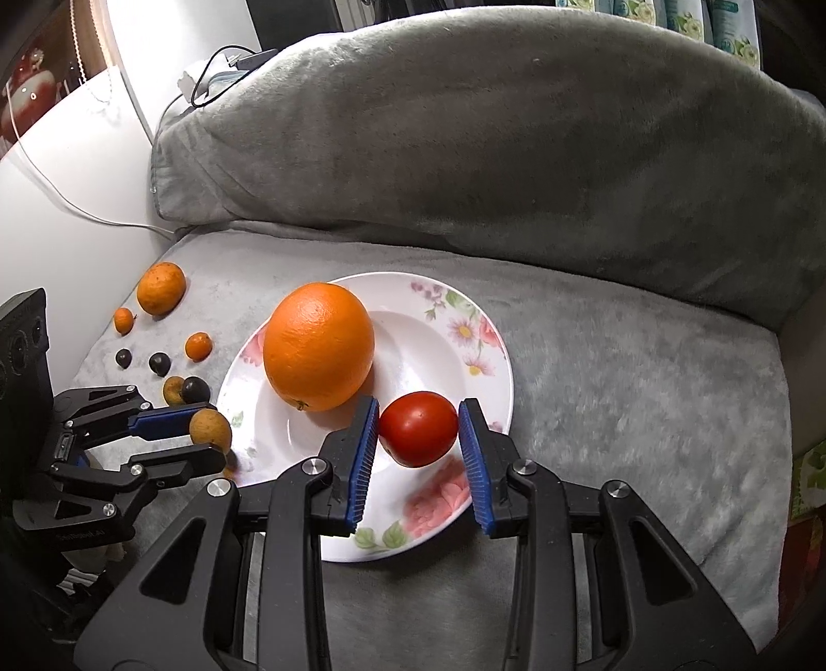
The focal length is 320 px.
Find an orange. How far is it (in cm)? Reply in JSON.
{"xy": [319, 341], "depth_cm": 15.2}
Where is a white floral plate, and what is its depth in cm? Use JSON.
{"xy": [437, 341], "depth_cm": 19.1}
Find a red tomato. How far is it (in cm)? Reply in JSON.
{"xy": [419, 425], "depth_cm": 11.8}
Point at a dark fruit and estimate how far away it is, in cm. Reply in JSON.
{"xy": [159, 362], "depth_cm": 24.0}
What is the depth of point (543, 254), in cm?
22.4
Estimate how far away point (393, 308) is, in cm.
21.1
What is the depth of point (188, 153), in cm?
32.2
